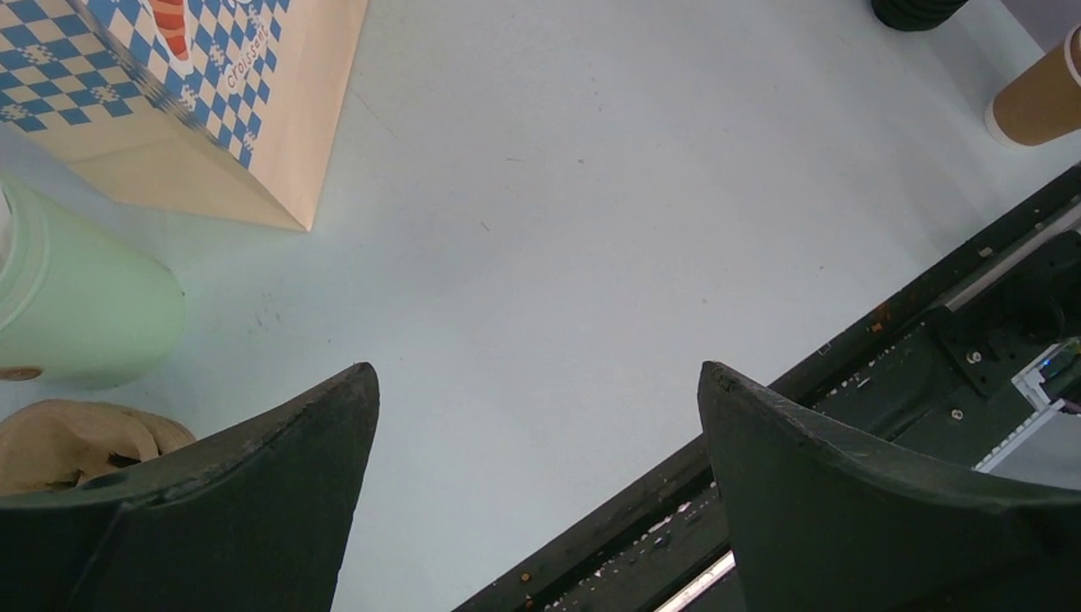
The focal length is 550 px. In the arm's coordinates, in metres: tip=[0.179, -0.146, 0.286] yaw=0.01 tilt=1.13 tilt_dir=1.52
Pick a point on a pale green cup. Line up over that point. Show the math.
Pale green cup: pixel (92, 298)
Where the gripper would land: (495, 420)
Gap right in the image ≈ -0.237 m
Gap up in the image ≈ 0.063 m
Image right, in the arm's axes = (cos(yaw), sin(yaw)) = (cos(0.01), sin(0.01)) = (1.000, 0.010)
Image up, in the arm's axes = (-sin(yaw), cos(yaw)) = (-0.010, 1.000)
Move = gap right × image right + gap up × image up = -0.237 × (1.000, 0.010) + 0.063 × (-0.010, 1.000) = (-0.238, 0.061) m
New position = tip + move = (0.179, -0.146) + (-0.238, 0.061) = (-0.059, -0.085) m
Distance to move = √((-0.238)² + 0.061²) = 0.246 m
Lined up already (within 0.02 m)? 0.246 ≥ 0.02, so no
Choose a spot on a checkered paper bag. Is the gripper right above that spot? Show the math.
Checkered paper bag: pixel (177, 94)
Where the gripper would land: (495, 420)
Gap right in the image ≈ -0.166 m
Gap up in the image ≈ 0.148 m
Image right, in the arm's axes = (cos(yaw), sin(yaw)) = (cos(0.01), sin(0.01)) = (1.000, 0.010)
Image up, in the arm's axes = (-sin(yaw), cos(yaw)) = (-0.010, 1.000)
Move = gap right × image right + gap up × image up = -0.166 × (1.000, 0.010) + 0.148 × (-0.010, 1.000) = (-0.167, 0.146) m
New position = tip + move = (0.179, -0.146) + (-0.167, 0.146) = (0.012, 0.000) m
Distance to move = √((-0.167)² + 0.146²) = 0.222 m
Lined up (within 0.02 m)? 0.222 ≥ 0.02, so no
